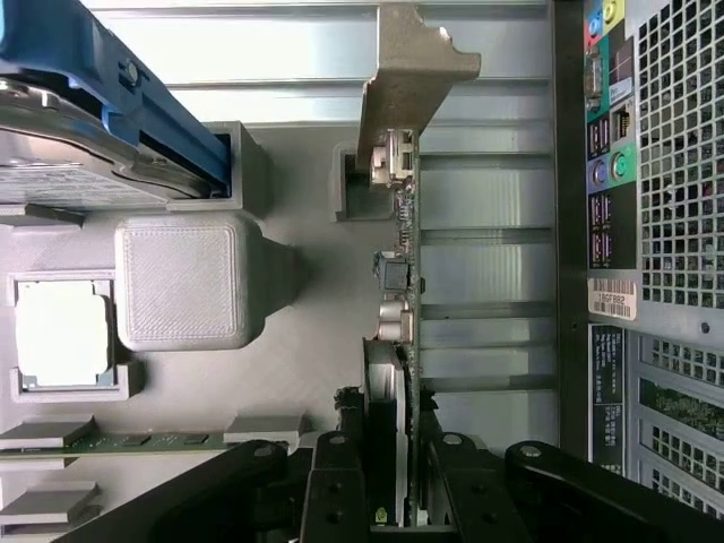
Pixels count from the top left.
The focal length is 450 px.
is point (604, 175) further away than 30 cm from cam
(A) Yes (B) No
B
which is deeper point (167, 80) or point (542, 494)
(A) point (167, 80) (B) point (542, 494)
A
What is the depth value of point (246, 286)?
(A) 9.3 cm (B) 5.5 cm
A
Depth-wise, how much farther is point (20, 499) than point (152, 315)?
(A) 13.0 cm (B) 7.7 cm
A
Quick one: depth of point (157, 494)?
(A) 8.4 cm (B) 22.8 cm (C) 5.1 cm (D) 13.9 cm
A
